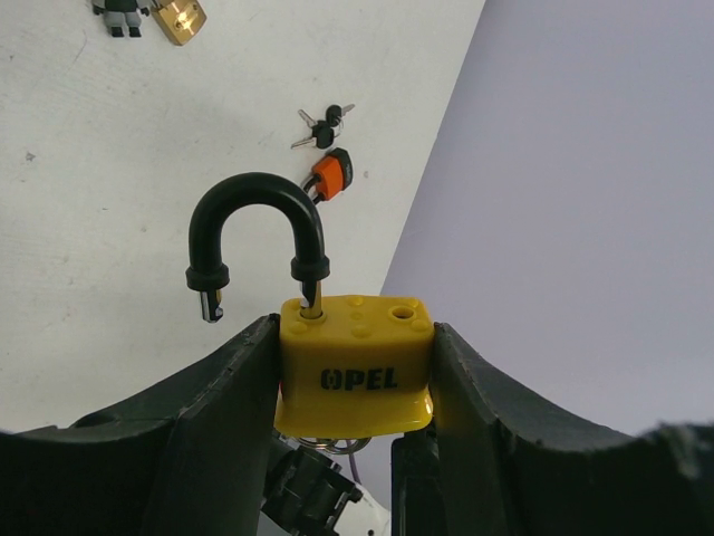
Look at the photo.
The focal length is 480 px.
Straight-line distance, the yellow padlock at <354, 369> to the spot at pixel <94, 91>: 26.5 centimeters.
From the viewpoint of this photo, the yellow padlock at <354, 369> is 13.3 centimeters away.
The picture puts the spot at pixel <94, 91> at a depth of 29.7 centimeters.
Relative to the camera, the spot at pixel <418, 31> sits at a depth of 61.2 centimeters.
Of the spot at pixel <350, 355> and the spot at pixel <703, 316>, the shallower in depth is the spot at pixel <350, 355>.
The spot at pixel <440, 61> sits 69.3 centimeters from the camera.
